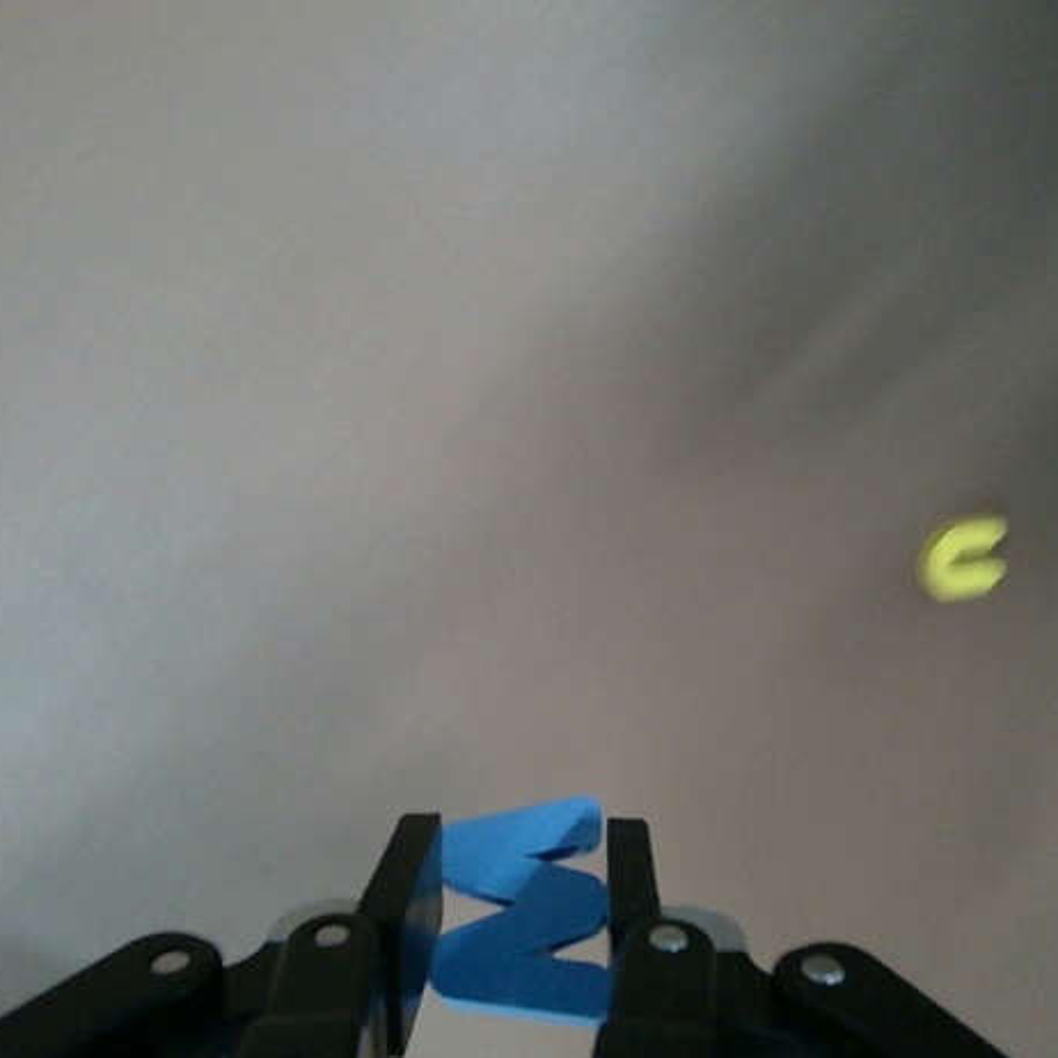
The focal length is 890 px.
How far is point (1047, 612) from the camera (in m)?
0.31
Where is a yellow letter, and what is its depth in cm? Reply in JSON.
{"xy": [960, 557], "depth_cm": 29.7}
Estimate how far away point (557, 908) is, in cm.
14.6
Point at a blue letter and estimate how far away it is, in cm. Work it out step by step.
Pixel: (518, 910)
Opposite edges: (518, 809), (518, 1013)
Size in pixels = 1013 - 809 = 204 px
Physical size ≈ 3.5 cm
Distance from the camera = focal length × physical size / size in pixels = 890 × 3.5 / 204 = 15.3 cm
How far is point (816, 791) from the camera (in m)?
0.32
